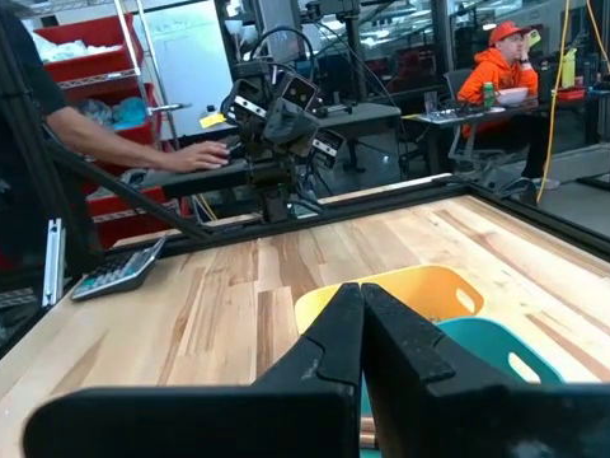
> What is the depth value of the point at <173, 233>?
0.884 m
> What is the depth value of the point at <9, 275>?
0.795 m
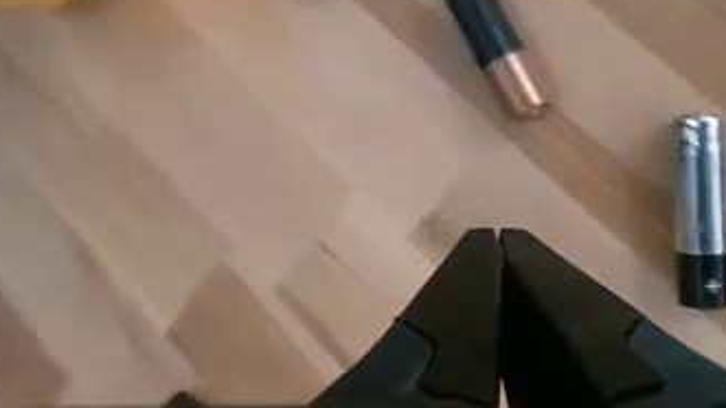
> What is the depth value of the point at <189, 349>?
0.262 m
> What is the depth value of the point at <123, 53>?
0.261 m
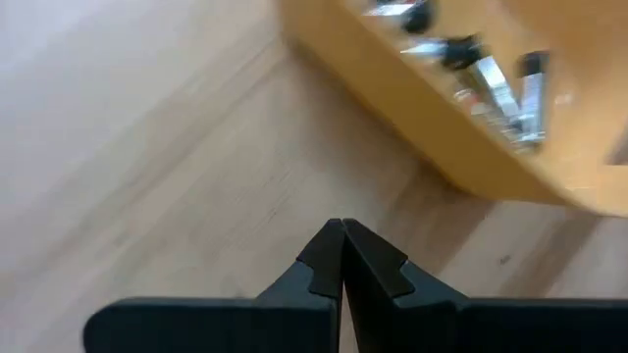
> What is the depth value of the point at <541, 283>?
0.139 m
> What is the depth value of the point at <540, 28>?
0.148 m
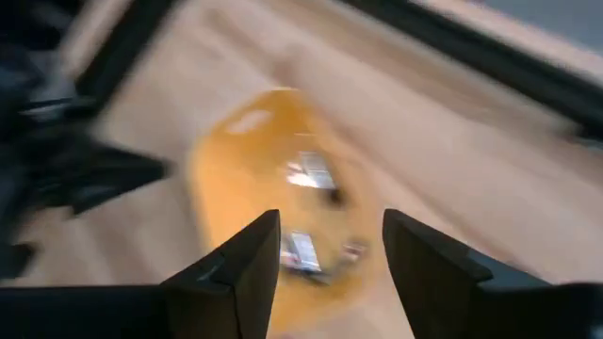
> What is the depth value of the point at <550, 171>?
0.189 m
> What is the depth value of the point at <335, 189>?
0.246 m
